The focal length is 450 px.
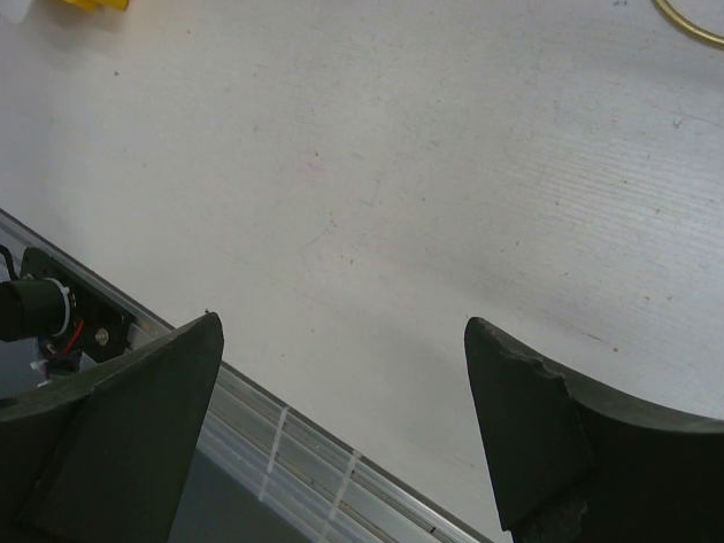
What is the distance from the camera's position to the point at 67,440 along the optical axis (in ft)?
0.236

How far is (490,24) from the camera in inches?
11.52

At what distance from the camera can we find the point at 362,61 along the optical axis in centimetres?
33.5

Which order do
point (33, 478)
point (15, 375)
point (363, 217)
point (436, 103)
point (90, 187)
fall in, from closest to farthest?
1. point (33, 478)
2. point (436, 103)
3. point (363, 217)
4. point (90, 187)
5. point (15, 375)

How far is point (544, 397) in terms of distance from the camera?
0.284 ft

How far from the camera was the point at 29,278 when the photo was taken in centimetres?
53.5

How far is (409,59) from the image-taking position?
31.8 centimetres

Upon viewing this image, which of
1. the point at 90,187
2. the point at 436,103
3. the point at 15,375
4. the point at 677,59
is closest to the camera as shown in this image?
the point at 677,59

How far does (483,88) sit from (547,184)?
76mm

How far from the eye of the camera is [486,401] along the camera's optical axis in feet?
0.413

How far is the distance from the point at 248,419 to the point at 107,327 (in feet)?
0.653

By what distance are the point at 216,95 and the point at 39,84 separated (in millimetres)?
289

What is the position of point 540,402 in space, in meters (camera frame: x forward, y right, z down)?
(0.088, 0.035, 0.026)

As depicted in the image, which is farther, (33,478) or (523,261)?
(523,261)

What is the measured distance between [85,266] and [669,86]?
1.818ft

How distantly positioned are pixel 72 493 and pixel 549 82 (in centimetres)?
30.4

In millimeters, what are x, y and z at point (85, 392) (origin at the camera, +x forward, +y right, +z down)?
(83, -52, 23)

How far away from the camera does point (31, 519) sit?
6.7 centimetres

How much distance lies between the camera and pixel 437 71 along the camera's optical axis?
12.19 inches

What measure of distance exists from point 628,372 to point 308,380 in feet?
0.749

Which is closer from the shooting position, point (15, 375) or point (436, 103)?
point (436, 103)

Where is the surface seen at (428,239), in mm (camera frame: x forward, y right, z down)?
(317, 46, -22)

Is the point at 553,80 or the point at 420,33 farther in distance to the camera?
the point at 420,33
